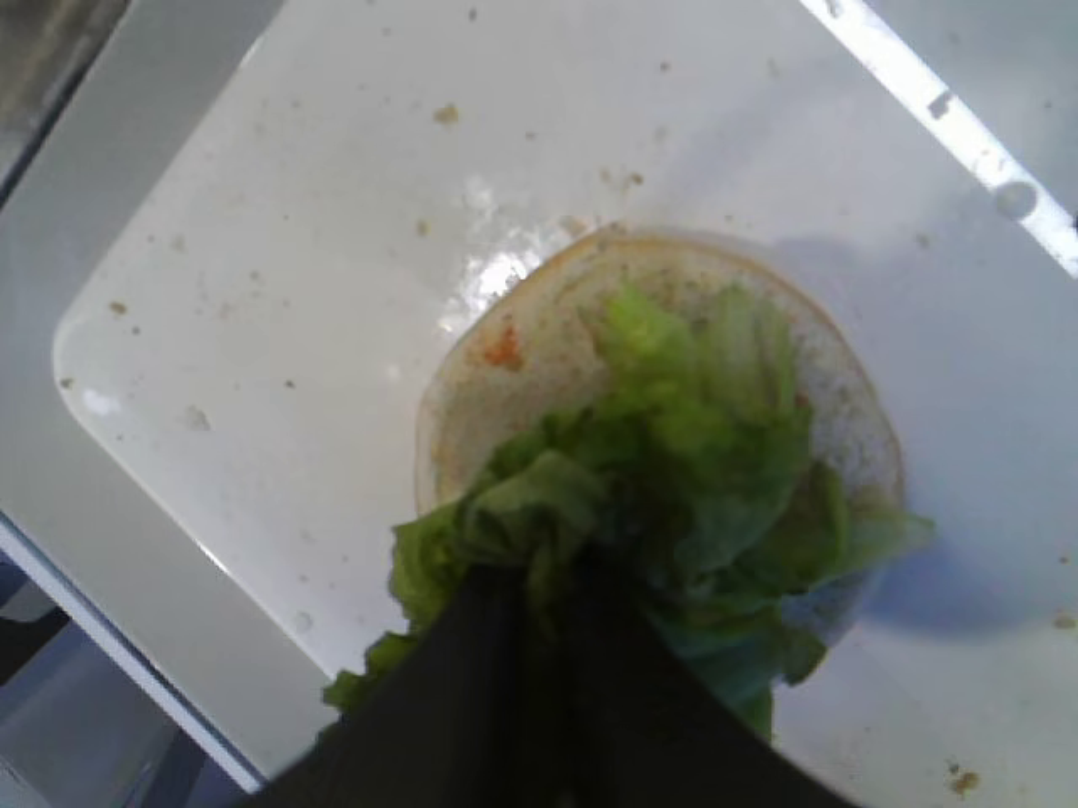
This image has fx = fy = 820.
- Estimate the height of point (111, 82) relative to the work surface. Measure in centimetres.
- 1.7 cm
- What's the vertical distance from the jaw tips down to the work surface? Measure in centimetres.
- 4.9 cm
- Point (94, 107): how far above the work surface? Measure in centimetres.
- 1.7 cm
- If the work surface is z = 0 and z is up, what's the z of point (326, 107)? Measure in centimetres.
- 0.0 cm
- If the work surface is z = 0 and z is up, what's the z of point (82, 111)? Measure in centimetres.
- 1.8 cm
